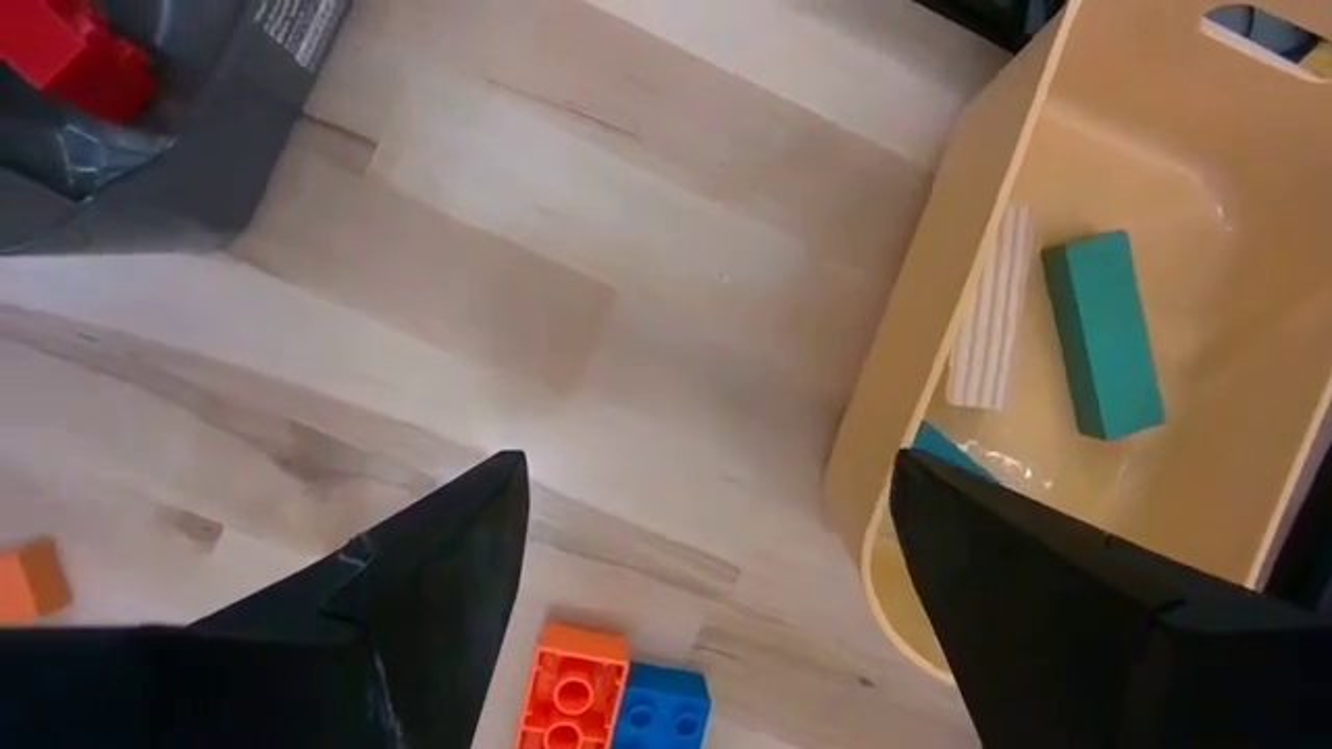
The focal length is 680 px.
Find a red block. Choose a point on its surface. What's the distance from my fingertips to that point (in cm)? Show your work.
Where the fingertips would meet: pixel (729, 488), depth ≈ 10.9 cm
Red block: pixel (579, 668), depth ≈ 23.2 cm
Ahead = object depth − fingertip depth = 23.2 − 10.9 = 12.3 cm
Right of the fingertips ≈ -4.0 cm
Down from the fingertips ≈ 8.4 cm
Total distance = √(ahead² + right² + down²) = √(12.3² + (-4.0)² + 8.4²) = 15.4 cm
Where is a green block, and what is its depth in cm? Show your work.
Location: (1089, 267)
Edges: (1083, 240), (1123, 436)
Apparent size = √((1123 − 1083)² + (436 − 240)²) = 200 px
True size ≈ 7.2 cm
Distance = focal length × true size ÷ apparent size = 680 × 7.2 ÷ 200 = 24.5 cm
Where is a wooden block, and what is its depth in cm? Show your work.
Location: (987, 336)
Edges: (974, 406), (1008, 209)
Apparent size = √((1008 − 974)² + (406 − 209)²) = 200 px
True size ≈ 7.0 cm
Distance = focal length × true size ÷ apparent size = 680 × 7.0 ÷ 200 = 23.8 cm
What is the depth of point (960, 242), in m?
0.19
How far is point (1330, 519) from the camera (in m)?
0.26
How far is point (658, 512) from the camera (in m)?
0.25
